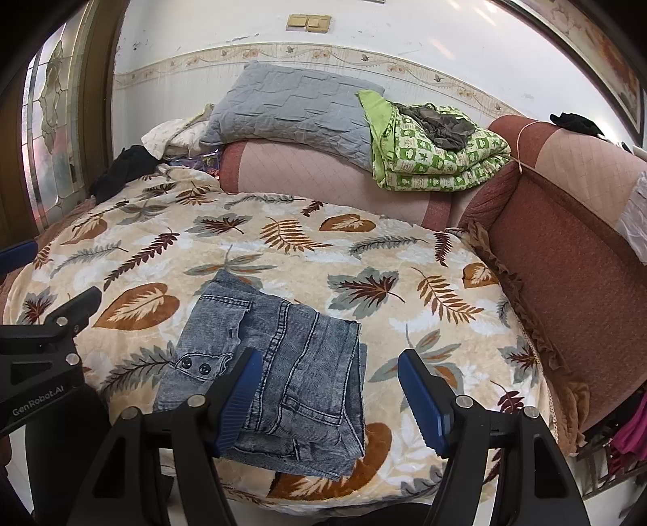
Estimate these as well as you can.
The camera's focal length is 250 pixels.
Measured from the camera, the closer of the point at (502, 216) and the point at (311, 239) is the point at (311, 239).
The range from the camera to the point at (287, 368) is 0.269 m.
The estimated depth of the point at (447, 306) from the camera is 0.470 m.
